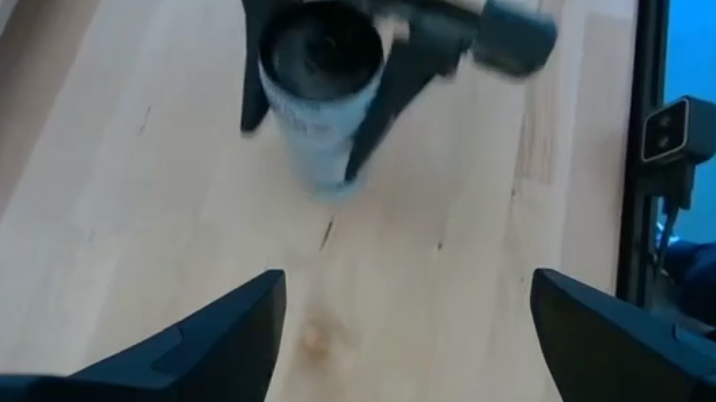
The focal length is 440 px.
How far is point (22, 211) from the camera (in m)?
0.33
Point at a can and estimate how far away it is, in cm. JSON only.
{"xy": [321, 44], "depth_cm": 19.6}
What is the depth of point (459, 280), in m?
0.34
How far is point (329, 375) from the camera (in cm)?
31.6
